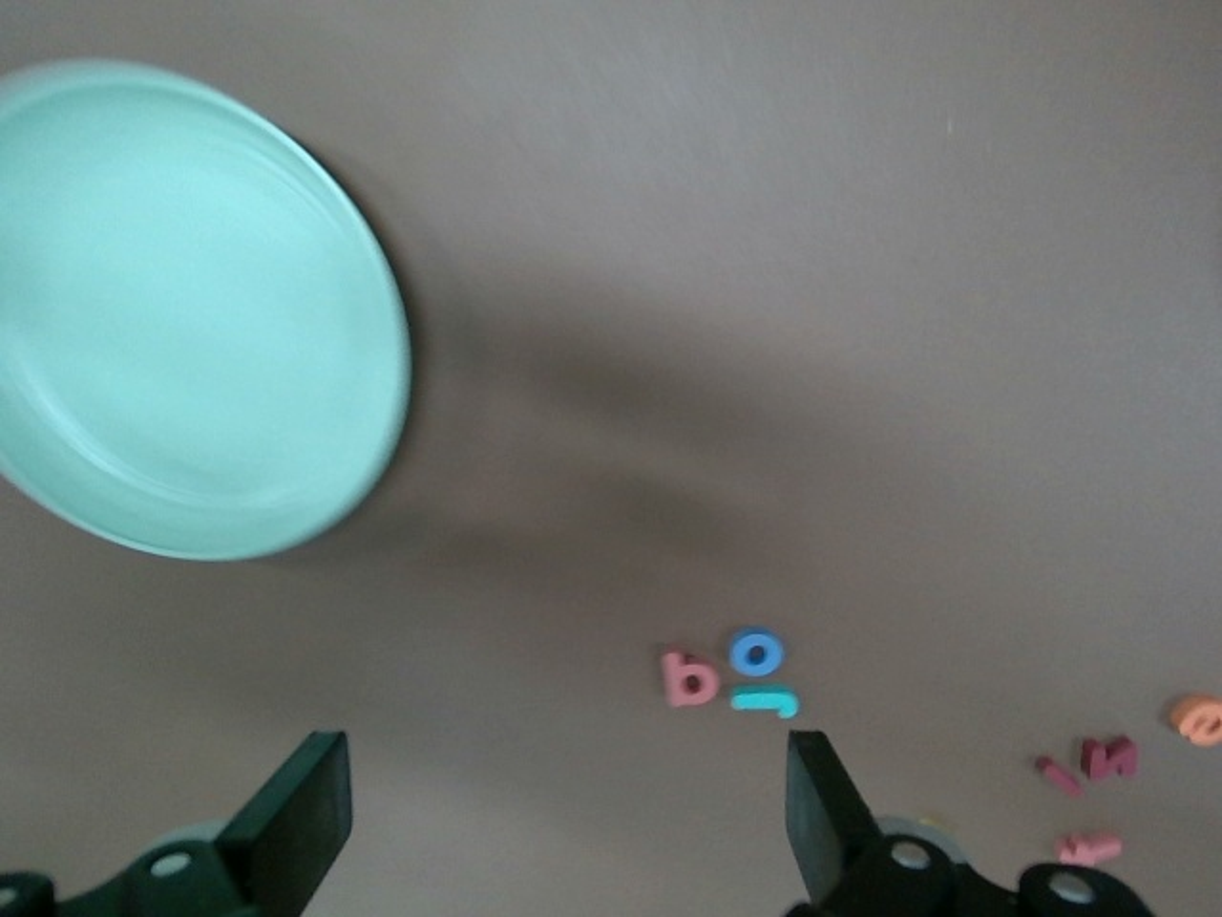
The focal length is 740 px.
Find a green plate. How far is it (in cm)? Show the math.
Location: (205, 358)
Edge pixels: (205, 86), (205, 558)
Size in pixels = 558 - 86 = 472 px
Actual size ≈ 19.8 cm
Depth = focal length × actual size / size in pixels = 740 × 19.8 / 472 = 31.0 cm
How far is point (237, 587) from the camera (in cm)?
37.0
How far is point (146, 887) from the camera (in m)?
0.098
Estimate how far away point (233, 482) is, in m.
0.346
